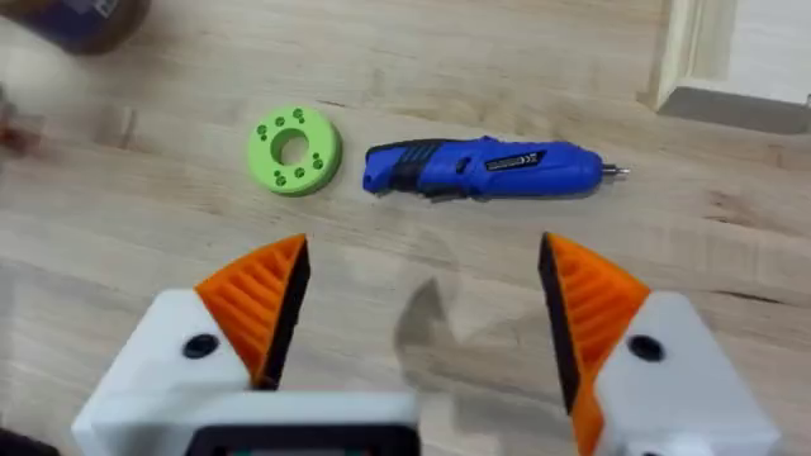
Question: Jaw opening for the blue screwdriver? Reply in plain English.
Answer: roughly 4.9 cm

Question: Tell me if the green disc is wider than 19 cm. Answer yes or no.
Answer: No

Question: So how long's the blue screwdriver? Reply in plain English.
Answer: It measures roughly 22.7 cm.

